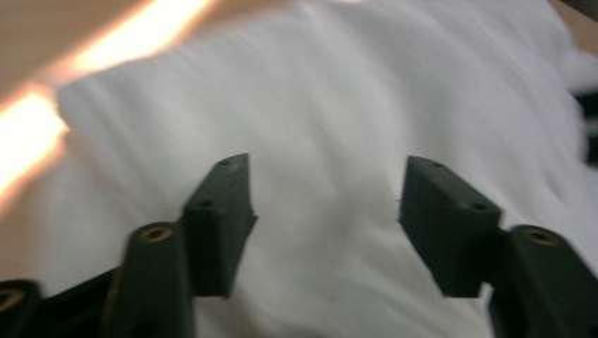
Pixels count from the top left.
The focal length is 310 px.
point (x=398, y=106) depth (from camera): 22 centimetres
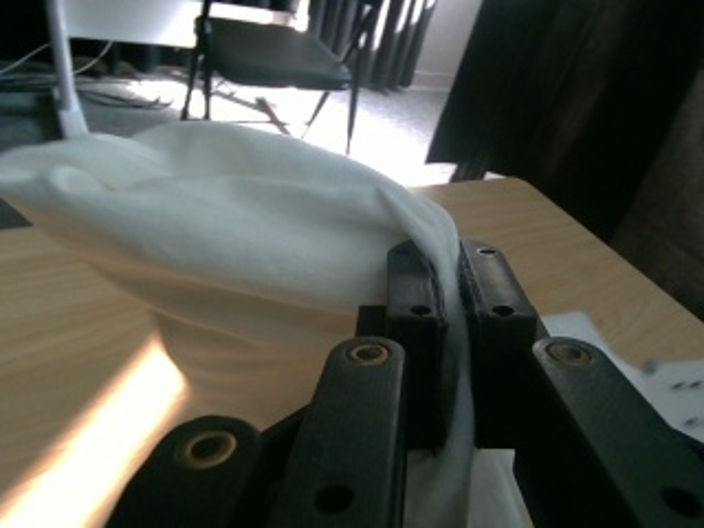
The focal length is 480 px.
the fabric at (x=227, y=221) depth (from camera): 12 centimetres
